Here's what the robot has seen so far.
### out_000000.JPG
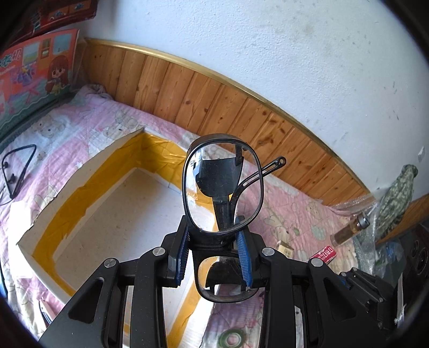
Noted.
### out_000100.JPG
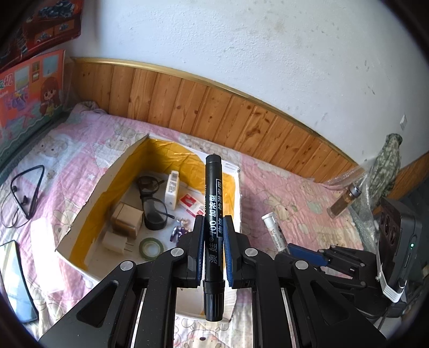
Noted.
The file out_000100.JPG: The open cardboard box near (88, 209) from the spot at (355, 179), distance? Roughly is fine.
approx 45 in

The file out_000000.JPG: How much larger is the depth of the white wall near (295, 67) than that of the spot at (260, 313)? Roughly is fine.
It's 5 in deeper.

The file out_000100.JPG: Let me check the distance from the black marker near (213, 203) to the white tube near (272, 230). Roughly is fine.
The distance is about 4 in.

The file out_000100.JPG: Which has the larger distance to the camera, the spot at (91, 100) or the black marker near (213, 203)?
The more distant is the spot at (91, 100).

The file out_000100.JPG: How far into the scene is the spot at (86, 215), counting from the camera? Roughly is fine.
Roughly 7 in.

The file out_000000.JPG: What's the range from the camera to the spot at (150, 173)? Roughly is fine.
I'd estimate 14 in.

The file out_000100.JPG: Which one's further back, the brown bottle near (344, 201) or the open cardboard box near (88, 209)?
The brown bottle, I'd say.

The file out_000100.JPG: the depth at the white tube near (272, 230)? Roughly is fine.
The camera is 7 in from the white tube near (272, 230).

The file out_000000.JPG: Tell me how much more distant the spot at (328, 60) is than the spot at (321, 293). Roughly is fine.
11 in.

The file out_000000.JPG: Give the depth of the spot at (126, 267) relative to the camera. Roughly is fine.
Around 3 in.

